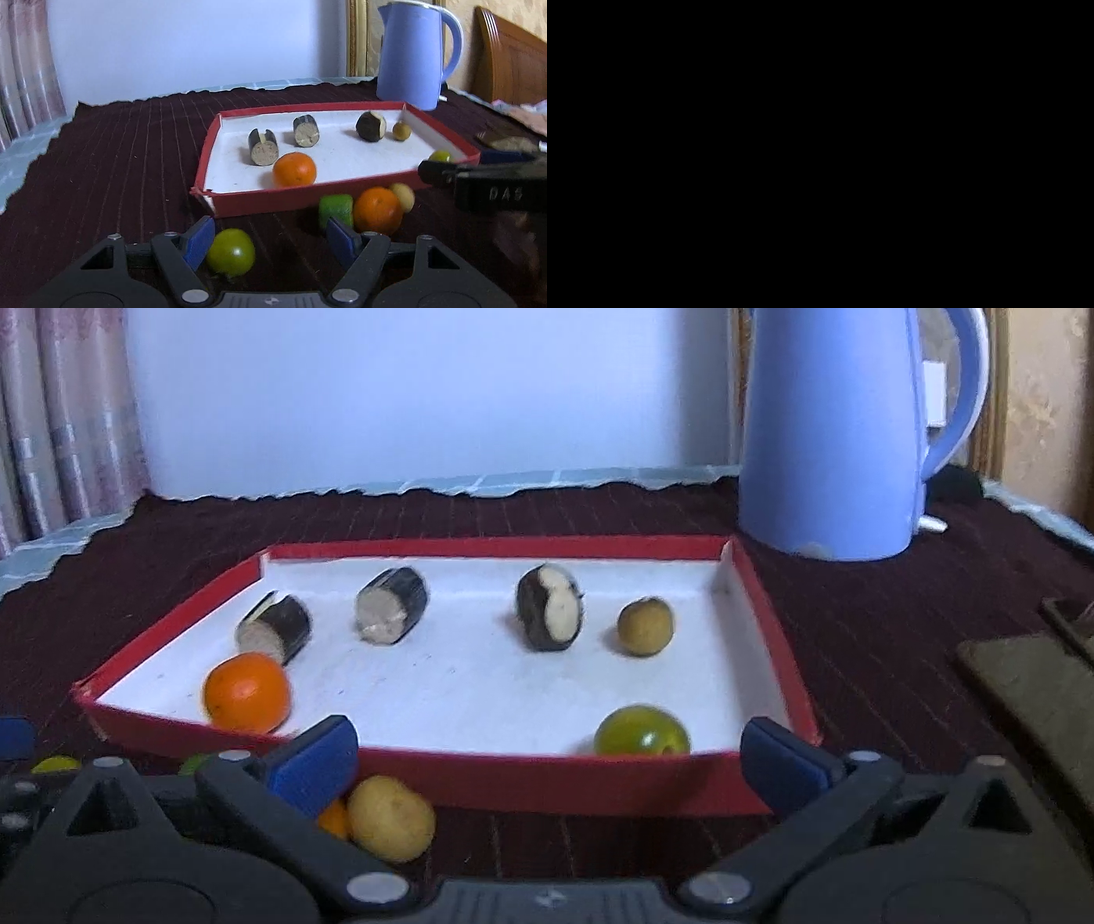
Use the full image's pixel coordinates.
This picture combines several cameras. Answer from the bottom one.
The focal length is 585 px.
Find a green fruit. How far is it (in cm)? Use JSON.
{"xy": [642, 731], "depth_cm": 18.7}
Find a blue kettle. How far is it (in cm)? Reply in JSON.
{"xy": [850, 402], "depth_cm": 35.4}
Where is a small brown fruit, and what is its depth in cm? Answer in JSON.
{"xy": [644, 627], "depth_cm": 27.7}
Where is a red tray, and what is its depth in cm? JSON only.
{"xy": [765, 614], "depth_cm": 25.4}
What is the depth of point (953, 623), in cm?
28.2
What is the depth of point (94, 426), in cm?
95.6
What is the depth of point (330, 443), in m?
0.968
